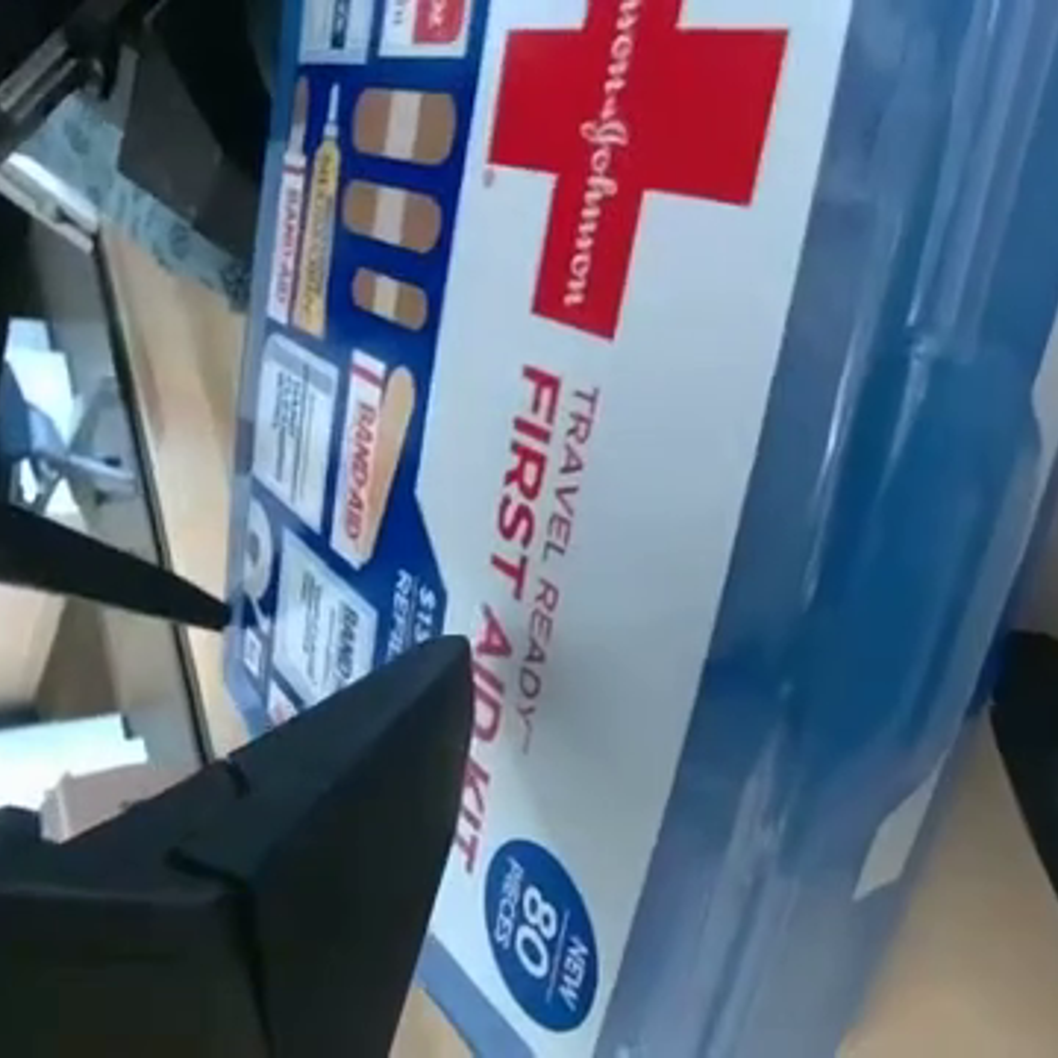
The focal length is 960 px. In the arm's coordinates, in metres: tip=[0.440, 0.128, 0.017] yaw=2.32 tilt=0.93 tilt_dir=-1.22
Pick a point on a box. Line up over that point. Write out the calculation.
Box: at (700, 442)
Where the gripper would land: (759, 686)
Gap right in the image ≈ 0.009 m, ignoring height (the point only appears left of the landing spot because of the viewpoint)
Gap up in the image ≈ 0.027 m
Image right, in the arm's axes = (cos(yaw), sin(yaw)) = (cos(2.32), sin(2.32)) = (-0.681, 0.732)
Image up, in the arm's axes = (-sin(yaw), cos(yaw)) = (-0.732, -0.681)
Move = gap right × image right + gap up × image up = 0.009 × (-0.681, 0.732) + 0.027 × (-0.732, -0.681) = (-0.026, -0.012) m
Target = tip + move = (0.440, 0.128) + (-0.026, -0.012) = (0.414, 0.116) m
Length of the move = √((-0.026)² + (-0.012)²) = 0.029 m
Lined up already (within 0.02 m)? 0.029 ≥ 0.02, so no
